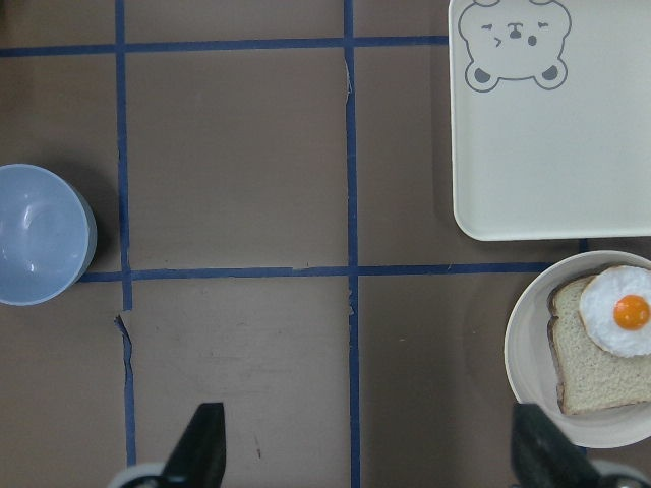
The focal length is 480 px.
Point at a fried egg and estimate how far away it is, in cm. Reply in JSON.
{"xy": [615, 300], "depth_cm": 44.7}
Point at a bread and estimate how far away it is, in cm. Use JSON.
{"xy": [597, 380], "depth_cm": 46.1}
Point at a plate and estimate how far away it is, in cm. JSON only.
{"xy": [623, 426], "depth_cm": 47.2}
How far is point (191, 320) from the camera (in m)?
0.501
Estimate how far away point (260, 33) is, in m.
0.478
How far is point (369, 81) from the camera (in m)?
0.480
